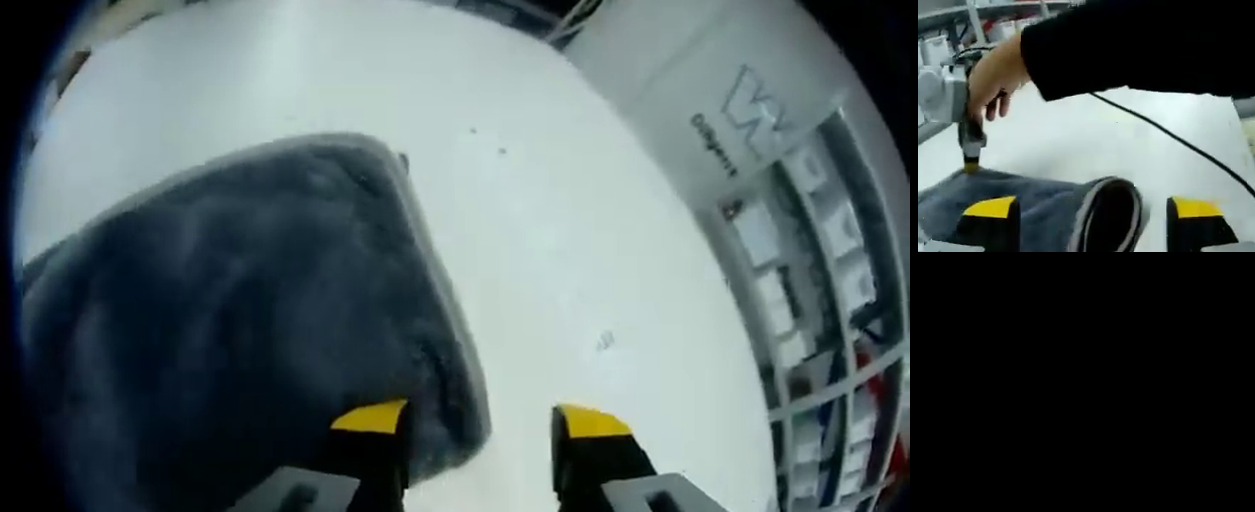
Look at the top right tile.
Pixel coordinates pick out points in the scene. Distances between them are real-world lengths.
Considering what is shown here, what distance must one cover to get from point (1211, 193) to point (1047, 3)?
4.09 meters

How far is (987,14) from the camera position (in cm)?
266.7

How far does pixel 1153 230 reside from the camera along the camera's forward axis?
183 millimetres

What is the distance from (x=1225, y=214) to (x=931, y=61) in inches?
95.09

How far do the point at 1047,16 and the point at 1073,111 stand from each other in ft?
11.03

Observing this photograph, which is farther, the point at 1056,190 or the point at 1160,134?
the point at 1160,134

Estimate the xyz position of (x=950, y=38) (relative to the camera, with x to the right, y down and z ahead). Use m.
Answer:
(-1.953, -1.190, 2.422)

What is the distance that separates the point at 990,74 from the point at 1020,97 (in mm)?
828

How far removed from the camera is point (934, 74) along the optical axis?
0.669 ft

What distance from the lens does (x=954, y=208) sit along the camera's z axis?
0.25 m

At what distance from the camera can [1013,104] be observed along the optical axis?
3.030 feet

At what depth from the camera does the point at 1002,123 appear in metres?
0.69

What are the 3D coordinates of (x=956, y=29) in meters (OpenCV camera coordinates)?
(-1.922, -1.360, 2.490)

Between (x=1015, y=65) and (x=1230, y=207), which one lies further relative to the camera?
(x=1015, y=65)

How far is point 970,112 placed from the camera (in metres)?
0.26

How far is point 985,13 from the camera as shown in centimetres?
253.0

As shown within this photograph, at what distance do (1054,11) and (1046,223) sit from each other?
4.86m

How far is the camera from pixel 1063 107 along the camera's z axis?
0.64 m

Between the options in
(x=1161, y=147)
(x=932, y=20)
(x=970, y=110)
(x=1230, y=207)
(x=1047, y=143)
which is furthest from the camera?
(x=932, y=20)

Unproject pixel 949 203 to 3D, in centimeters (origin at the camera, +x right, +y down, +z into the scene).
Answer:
(-20.1, 12.0, 25.6)

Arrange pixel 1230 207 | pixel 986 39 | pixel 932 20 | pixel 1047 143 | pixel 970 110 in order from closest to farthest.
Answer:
pixel 1230 207 < pixel 970 110 < pixel 1047 143 < pixel 932 20 < pixel 986 39

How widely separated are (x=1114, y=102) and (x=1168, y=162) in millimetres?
307

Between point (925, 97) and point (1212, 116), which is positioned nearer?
point (925, 97)
